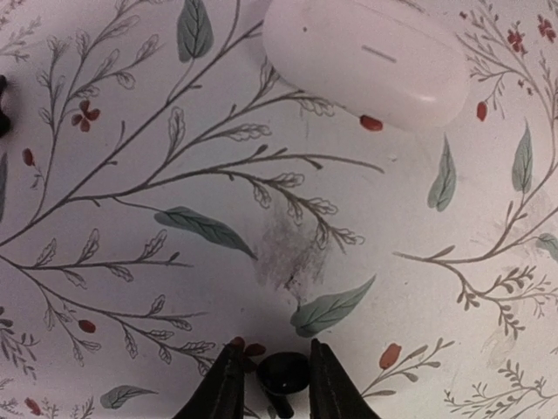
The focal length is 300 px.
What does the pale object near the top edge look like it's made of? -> Smooth plastic
Can you tell if point 236,176 is more than 70 millimetres away from the camera? True or false? -> true
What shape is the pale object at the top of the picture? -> It is a smooth, rounded oblong.
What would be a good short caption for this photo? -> Gripper over a botanical-patterned surface
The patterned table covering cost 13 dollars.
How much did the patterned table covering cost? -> 13 dollars
What's the distance to point 423,99 from the camera position? -> about 73 millimetres
Depth to the small dark earbud at 283,371, please. -> about 89 millimetres
